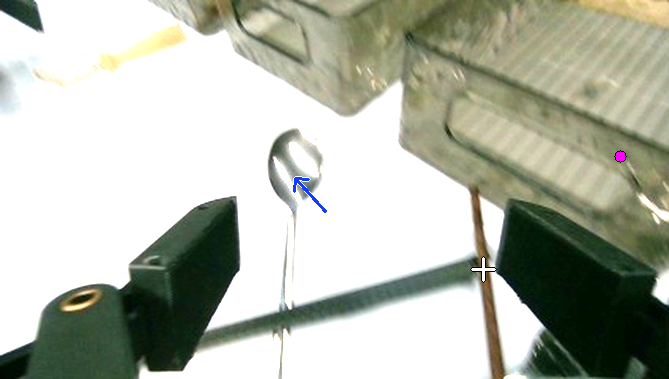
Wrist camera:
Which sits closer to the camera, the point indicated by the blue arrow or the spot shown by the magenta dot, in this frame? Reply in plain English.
Going with the spot shown by the magenta dot.

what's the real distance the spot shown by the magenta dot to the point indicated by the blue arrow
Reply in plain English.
About 156 millimeters, straight-line.

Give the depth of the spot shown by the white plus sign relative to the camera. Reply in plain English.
That's 170 millimeters.

